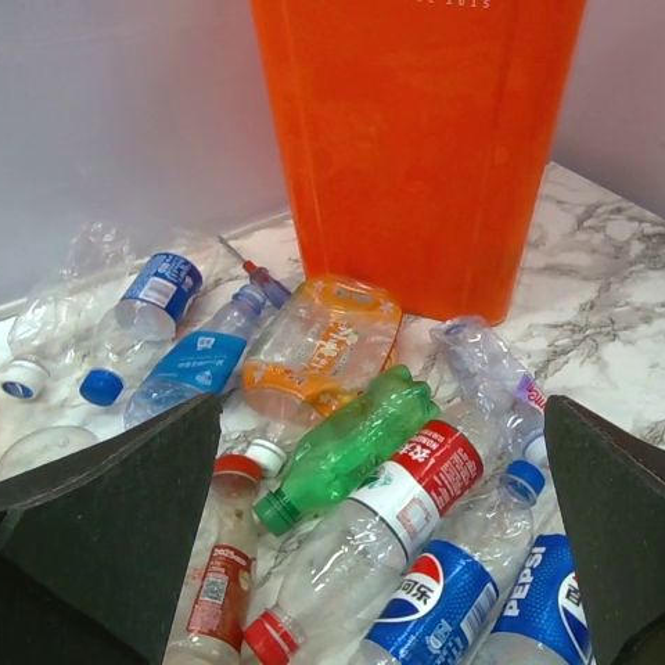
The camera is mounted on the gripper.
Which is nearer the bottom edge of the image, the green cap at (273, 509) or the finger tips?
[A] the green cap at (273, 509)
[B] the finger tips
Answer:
A
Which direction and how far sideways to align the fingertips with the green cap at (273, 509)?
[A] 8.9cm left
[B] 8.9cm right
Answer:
A
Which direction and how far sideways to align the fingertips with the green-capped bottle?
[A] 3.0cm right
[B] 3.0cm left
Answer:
B
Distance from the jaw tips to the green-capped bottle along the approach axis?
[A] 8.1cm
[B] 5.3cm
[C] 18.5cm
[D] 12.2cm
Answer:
D
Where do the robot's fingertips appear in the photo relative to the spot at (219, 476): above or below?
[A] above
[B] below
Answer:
A
